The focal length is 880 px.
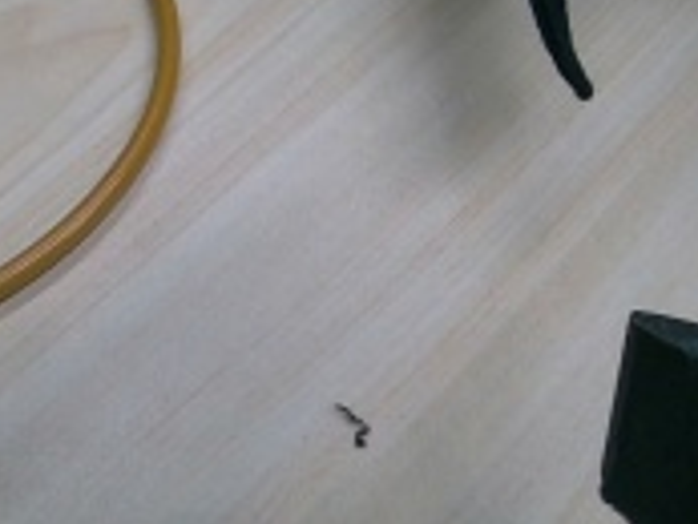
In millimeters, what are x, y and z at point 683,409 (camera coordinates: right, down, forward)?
(32, 14, 90)

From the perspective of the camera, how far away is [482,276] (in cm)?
17.0

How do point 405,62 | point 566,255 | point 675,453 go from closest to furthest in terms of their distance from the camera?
point 675,453, point 566,255, point 405,62

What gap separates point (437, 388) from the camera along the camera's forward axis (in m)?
0.16

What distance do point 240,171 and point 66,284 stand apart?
4.2 cm

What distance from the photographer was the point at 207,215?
17.0 cm

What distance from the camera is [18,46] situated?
18.9cm

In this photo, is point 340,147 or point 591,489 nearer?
point 591,489

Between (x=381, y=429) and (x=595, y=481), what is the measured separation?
35mm

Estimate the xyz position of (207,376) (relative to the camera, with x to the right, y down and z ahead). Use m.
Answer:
(-0.025, 0.020, 0.151)

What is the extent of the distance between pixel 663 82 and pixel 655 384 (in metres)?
0.13

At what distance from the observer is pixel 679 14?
218 millimetres

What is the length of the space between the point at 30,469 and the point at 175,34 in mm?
103

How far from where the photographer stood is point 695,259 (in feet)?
0.59

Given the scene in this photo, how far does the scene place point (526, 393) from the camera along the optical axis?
6.20 inches

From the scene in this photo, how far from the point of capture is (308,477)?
0.470ft

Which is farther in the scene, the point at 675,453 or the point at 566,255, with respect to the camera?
the point at 566,255

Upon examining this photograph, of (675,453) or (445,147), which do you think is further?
(445,147)

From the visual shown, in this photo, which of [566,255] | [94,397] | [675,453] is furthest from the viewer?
[566,255]

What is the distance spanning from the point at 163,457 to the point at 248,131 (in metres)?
0.07

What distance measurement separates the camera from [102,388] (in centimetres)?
14.7

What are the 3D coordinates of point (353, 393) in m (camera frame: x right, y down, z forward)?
(0.000, 0.023, 0.153)

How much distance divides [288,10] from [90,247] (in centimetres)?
7.8
